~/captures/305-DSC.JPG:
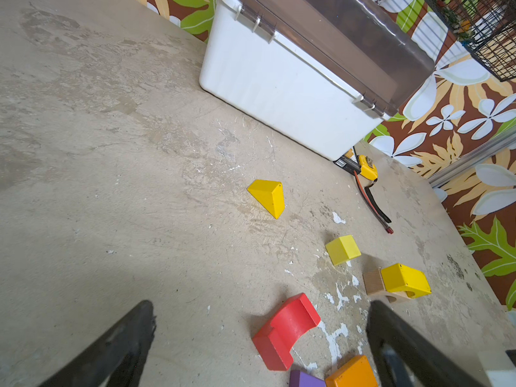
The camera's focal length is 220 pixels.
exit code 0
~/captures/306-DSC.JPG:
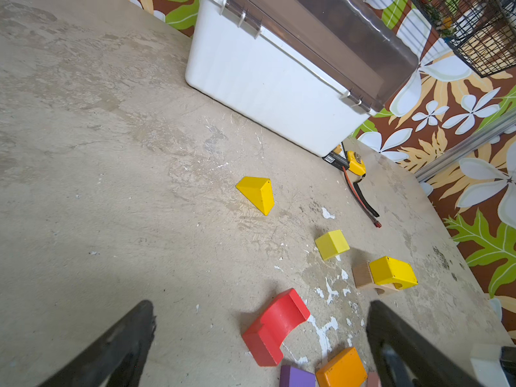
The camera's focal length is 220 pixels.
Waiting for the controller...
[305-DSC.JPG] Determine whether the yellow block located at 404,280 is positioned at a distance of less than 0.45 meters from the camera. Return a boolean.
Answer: True
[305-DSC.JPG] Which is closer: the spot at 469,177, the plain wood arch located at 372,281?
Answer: plain wood arch located at 372,281
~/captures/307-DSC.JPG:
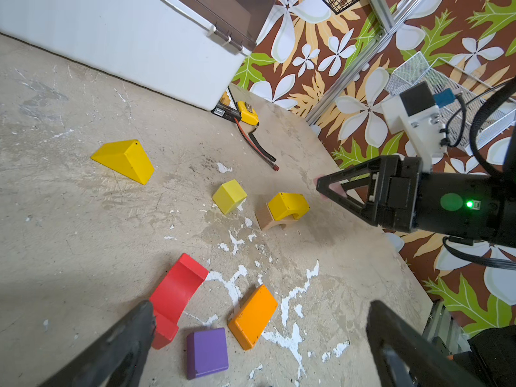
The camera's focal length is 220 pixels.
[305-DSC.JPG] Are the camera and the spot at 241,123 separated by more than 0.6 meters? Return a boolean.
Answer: False
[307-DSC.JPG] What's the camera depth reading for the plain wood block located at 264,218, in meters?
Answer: 0.326
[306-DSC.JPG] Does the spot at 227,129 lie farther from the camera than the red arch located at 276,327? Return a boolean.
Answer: True
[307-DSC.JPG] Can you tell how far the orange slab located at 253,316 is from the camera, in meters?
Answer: 0.227
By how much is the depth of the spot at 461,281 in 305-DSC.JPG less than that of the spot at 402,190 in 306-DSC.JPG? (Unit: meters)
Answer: 0.155
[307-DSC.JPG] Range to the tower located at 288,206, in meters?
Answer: 0.302
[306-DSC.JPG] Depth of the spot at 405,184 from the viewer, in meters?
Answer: 0.689
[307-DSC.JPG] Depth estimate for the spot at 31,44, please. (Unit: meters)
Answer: 0.268
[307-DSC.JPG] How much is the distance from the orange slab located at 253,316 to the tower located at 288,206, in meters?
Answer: 0.136
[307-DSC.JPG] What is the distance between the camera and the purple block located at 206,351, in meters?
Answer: 0.182
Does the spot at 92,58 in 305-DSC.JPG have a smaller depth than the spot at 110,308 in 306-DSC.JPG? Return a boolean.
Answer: False
